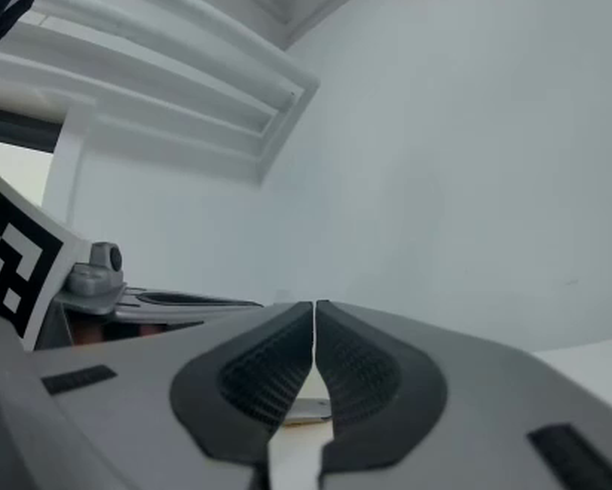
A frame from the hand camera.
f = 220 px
**Question:** Camera-to-spot at pixel (324,112) range? (in centimeters) Just the number.
**Answer:** 95.6

**Question:** Camera-to-spot at pixel (162,101) range? (in centimeters) Just the number.
**Answer:** 92.9

**Question:** Camera-to-spot at pixel (277,107) range? (in centimeters) Just the number.
**Answer:** 115.2

**Question:** Camera-to-spot at pixel (223,123) range? (in centimeters) Just the number.
**Answer:** 118.8

**Question:** Camera-to-spot at pixel (274,67) range? (in centimeters) Just the number.
**Answer:** 83.3

**Question:** Camera-to-spot at pixel (382,257) range? (in centimeters) Just the number.
**Answer:** 77.5

